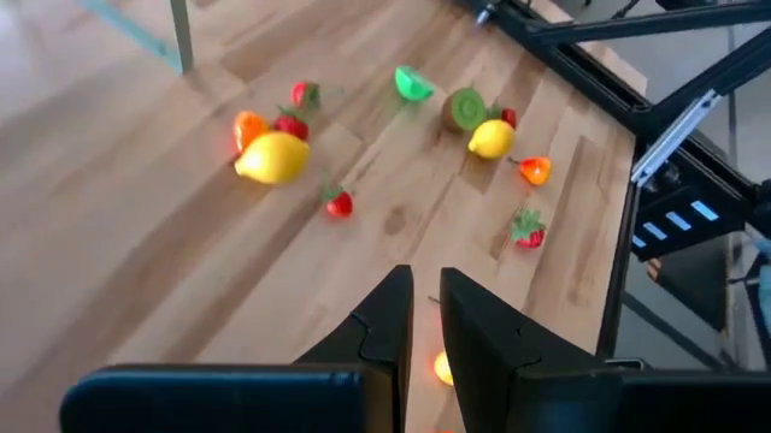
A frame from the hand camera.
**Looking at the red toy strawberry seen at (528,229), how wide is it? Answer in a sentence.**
The width of the red toy strawberry seen at (528,229) is 32 mm.

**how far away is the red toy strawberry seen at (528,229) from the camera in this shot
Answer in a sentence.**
The camera sees the red toy strawberry seen at (528,229) at a depth of 403 mm.

